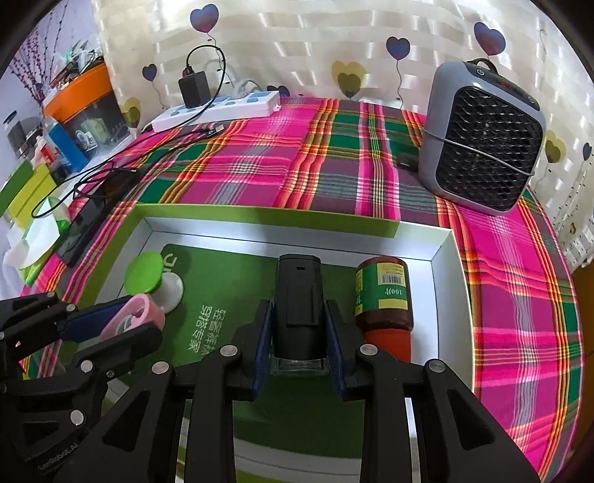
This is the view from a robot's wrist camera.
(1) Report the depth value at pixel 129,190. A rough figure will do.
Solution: 232 mm.
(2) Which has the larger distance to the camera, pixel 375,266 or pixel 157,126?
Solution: Pixel 157,126.
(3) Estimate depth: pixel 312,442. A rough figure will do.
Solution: 86 mm.
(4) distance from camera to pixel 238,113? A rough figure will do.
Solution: 311 mm.
